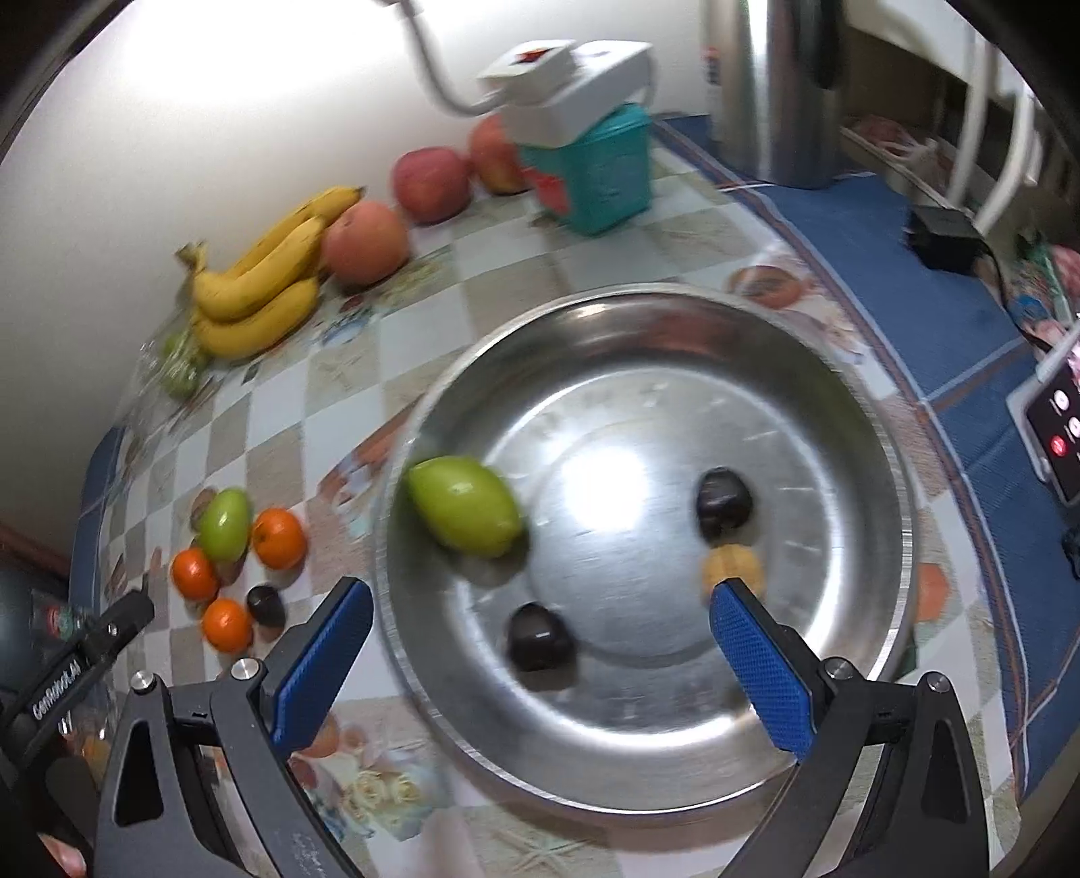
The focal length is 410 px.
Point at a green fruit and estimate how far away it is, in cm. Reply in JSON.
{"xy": [466, 515], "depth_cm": 16.6}
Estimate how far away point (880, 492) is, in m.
0.13
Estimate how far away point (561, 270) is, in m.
0.25
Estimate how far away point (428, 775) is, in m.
0.15
